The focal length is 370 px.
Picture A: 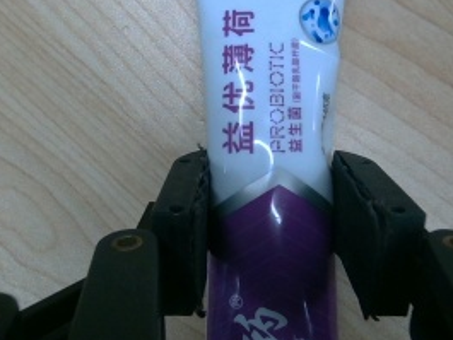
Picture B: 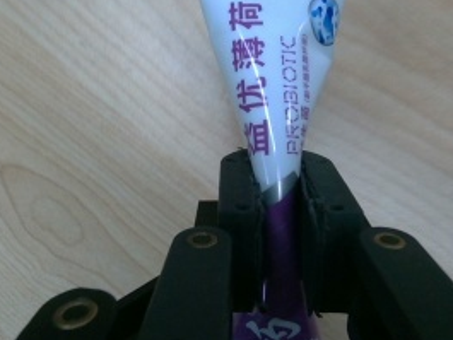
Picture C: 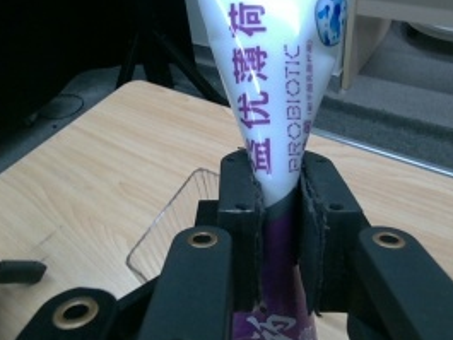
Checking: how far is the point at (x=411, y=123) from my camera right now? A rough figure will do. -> 1304 millimetres
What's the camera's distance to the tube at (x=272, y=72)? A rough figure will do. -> 75 millimetres
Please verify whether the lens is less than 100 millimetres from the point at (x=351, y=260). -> yep
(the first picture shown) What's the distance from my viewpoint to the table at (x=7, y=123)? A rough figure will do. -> 115 millimetres
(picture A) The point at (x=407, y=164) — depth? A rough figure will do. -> 110 millimetres
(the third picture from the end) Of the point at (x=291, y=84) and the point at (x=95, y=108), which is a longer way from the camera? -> the point at (x=95, y=108)
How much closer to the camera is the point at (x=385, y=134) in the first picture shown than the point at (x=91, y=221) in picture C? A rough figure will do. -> 310 millimetres
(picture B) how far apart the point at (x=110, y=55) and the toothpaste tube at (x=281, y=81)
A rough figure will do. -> 100 millimetres
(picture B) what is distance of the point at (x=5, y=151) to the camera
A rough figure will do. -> 153 millimetres
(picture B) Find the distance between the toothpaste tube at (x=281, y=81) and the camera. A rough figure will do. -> 79 millimetres
